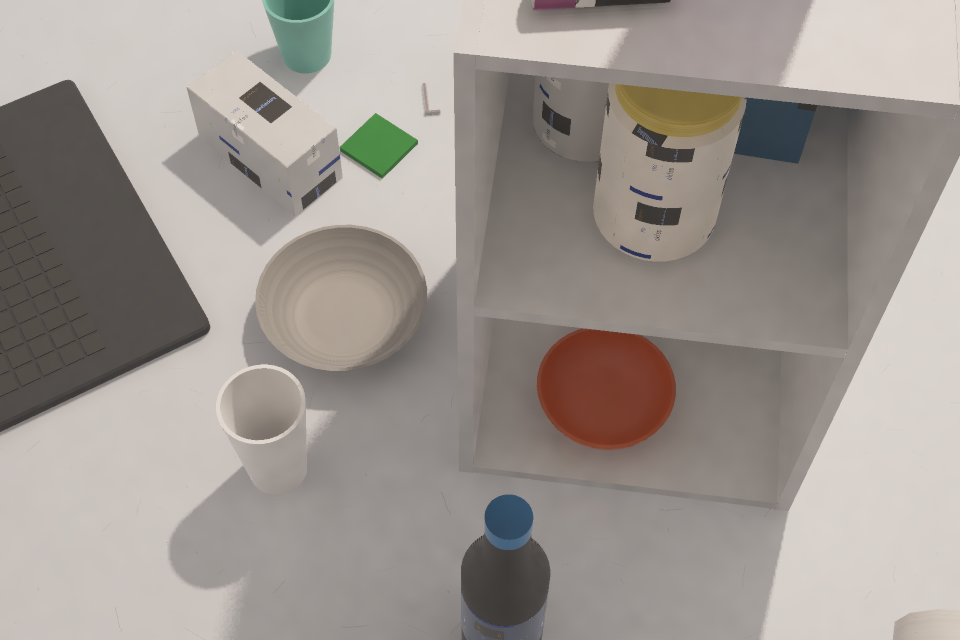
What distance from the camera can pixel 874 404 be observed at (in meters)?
1.184

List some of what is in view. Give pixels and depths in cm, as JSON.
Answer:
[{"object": "cup", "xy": [302, 36], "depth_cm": 130.5}, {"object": "bottle", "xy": [505, 576], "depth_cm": 92.3}]

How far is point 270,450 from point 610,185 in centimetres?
33.0

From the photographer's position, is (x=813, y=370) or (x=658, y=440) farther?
(x=658, y=440)

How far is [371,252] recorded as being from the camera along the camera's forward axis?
123.5 cm

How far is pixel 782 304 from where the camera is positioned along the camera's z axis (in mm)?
934

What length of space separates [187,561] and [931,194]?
0.631 meters

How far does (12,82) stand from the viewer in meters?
1.352

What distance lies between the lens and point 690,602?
3.599 ft

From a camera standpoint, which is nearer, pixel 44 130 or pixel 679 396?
pixel 679 396

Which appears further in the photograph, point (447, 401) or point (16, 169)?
point (16, 169)

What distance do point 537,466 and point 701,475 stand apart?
0.426 feet

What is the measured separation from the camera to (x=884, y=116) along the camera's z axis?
886mm

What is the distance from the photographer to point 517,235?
0.960 metres

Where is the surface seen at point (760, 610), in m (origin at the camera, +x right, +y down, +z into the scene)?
(0.213, 0.221, 1.094)

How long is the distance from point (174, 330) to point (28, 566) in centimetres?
22.4

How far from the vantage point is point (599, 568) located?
1.110 m

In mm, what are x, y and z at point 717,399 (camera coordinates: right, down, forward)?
(193, 65, 1173)
